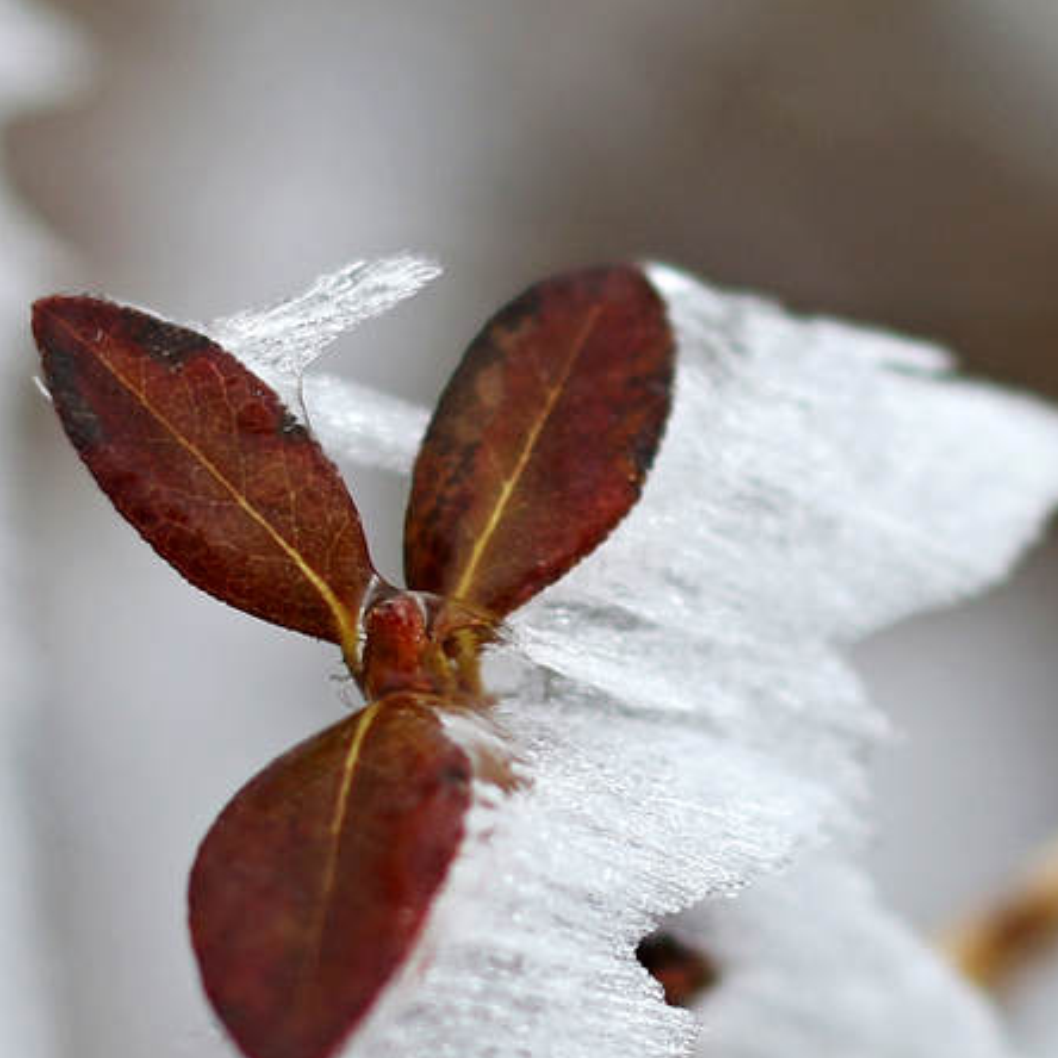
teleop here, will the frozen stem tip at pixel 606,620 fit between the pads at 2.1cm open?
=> No.
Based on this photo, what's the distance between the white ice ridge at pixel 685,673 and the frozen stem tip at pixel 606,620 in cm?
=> Approximately 0.4cm.
